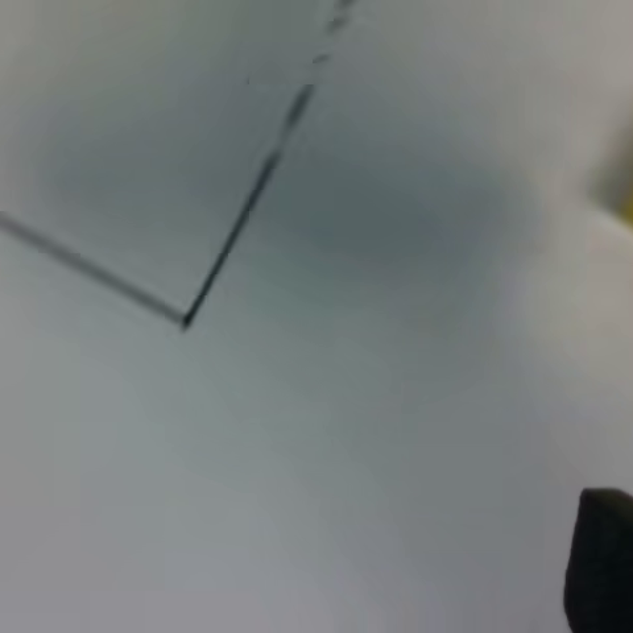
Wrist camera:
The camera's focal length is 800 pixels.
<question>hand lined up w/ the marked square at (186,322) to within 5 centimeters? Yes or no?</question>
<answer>yes</answer>
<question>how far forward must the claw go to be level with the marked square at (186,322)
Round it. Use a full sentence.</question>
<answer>Counting only the direction the gripper points, the marked square at (186,322) is ahead of the jaw tips by 11 centimeters.</answer>
